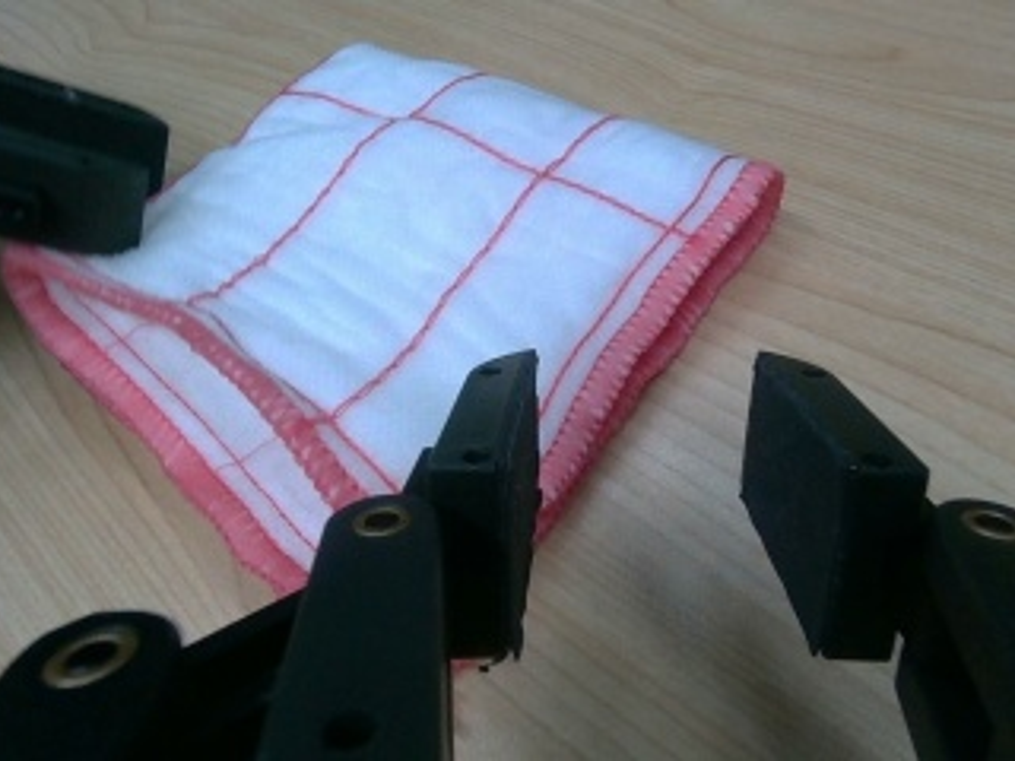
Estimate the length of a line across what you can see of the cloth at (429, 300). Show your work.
Real span ≈ 13.9 cm
Edges: (160, 461), (694, 143)
Apparent span = sqrt((694 - 160)^2 + (461 - 143)^2) = 622 px
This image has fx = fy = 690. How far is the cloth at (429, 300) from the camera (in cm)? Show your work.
Depth = focal length * real span / apparent span = 690 * 13.9 / 622 = 15.4 cm
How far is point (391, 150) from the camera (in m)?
0.176
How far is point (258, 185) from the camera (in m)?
0.176
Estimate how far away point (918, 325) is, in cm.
15.7
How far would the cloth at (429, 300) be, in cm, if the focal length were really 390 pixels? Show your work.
Depth = focal length * real span / apparent span = 390 * 13.9 / 622 = 8.7 cm
